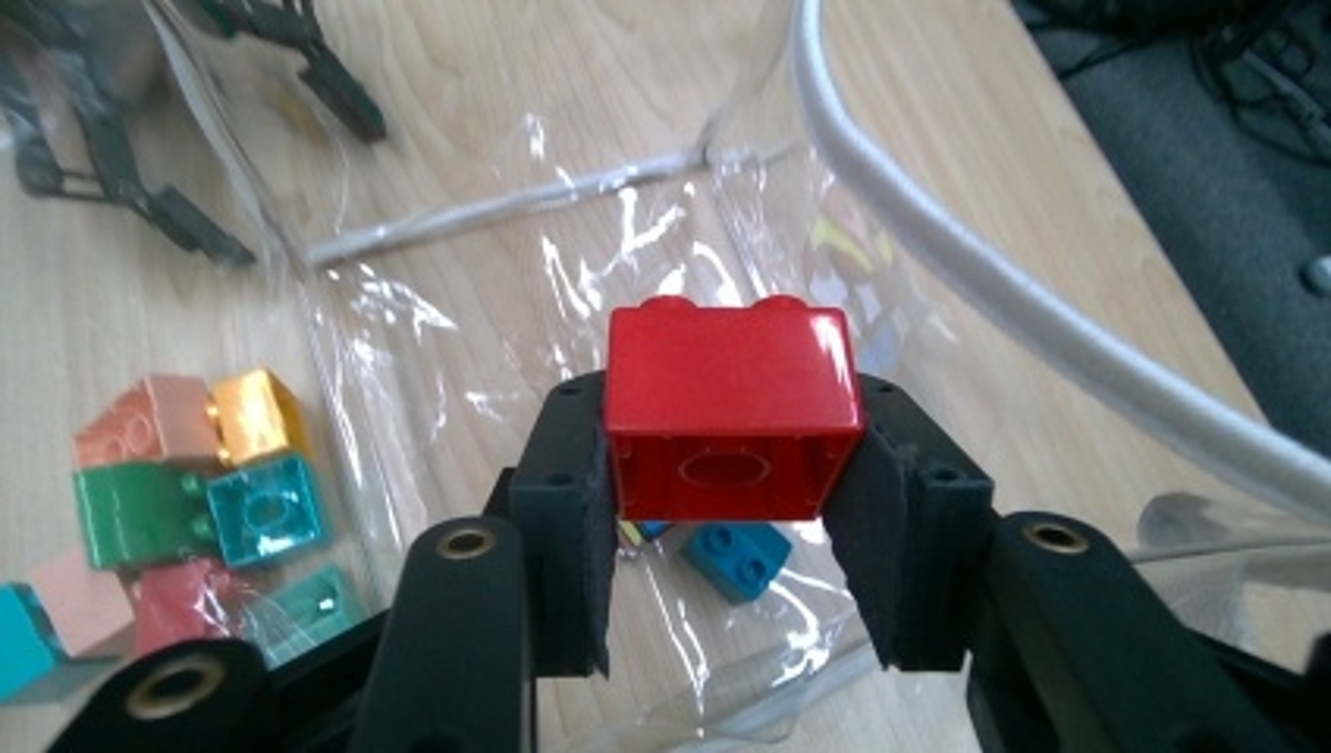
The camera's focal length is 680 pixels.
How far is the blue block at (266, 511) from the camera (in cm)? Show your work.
Physical span ≈ 3.1 cm
Edge pixels: (253, 470), (280, 553)
Span in pixels = √((280 − 253)² + (553 − 470)²) = 87 px
Distance from the camera = focal length × physical span / span in pixels = 680 × 3.1 / 87 = 24.2 cm
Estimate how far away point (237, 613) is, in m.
0.223
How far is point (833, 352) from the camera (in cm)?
8.9
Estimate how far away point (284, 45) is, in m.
0.281
